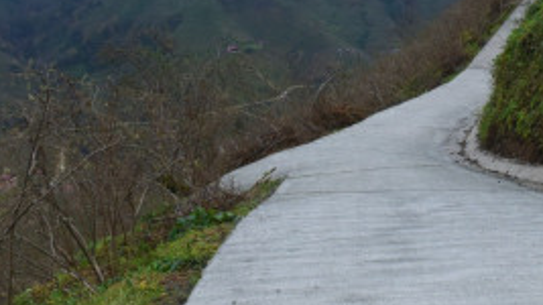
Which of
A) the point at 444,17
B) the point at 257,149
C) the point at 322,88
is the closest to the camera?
the point at 257,149

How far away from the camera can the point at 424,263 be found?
20.2 ft

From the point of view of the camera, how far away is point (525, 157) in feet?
37.3

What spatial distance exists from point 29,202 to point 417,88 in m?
28.1

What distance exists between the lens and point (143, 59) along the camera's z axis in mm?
18900

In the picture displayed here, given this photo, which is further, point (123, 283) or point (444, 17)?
point (444, 17)

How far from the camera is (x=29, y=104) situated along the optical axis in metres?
9.68

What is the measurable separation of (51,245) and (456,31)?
33056 millimetres

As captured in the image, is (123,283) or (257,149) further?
(257,149)

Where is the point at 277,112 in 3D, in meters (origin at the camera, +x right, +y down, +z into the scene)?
(0.29, -1.47, 27.91)

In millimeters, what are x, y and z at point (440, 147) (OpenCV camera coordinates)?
(3636, -112, 15600)

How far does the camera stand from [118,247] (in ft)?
34.7

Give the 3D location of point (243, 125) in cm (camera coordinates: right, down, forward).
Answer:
(-91, -94, 2600)

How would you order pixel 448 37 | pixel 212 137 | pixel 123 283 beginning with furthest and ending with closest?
pixel 448 37
pixel 212 137
pixel 123 283

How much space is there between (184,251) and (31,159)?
178cm

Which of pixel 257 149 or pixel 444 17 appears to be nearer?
pixel 257 149

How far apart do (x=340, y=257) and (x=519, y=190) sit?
407 cm

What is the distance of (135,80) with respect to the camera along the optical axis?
16.7m

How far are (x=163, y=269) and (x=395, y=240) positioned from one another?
2170 millimetres

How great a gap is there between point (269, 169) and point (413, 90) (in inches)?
790

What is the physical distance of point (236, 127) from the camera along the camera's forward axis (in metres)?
24.9

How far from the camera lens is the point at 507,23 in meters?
35.5

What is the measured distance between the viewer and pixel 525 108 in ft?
38.2
